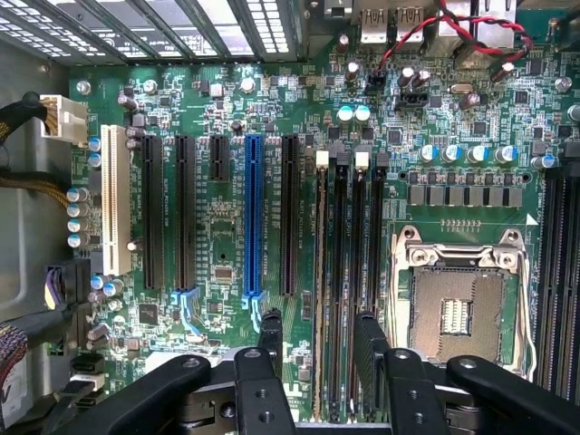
Relative to the camera, the surface at <156, 72> sits at a depth of 207 mm.
Relative to the camera, the surface at <343, 408> sits at a depth of 207 mm.
Relative to the camera, the surface at <185, 57> sits at a depth of 199 mm.
Relative to the camera, the surface at <89, 350> sits at a depth of 212 mm.
